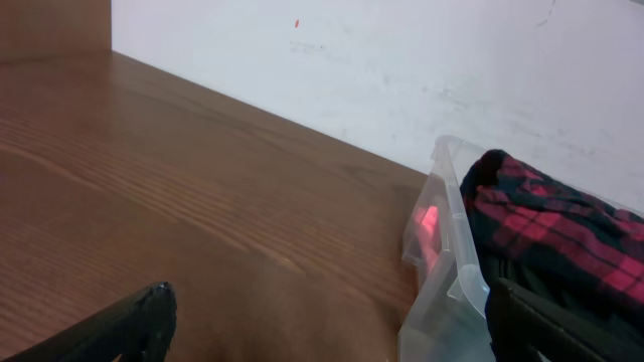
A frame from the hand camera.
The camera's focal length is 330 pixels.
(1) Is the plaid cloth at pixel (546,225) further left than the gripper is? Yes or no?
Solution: No.
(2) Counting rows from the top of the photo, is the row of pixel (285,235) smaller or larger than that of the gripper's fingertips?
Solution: Smaller.
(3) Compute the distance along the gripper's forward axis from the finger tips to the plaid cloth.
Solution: Approximately 0.146 m.
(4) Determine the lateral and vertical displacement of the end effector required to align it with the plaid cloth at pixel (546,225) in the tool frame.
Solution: Right by 0.177 m, down by 0.073 m.
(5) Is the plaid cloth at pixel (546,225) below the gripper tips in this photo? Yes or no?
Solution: No.
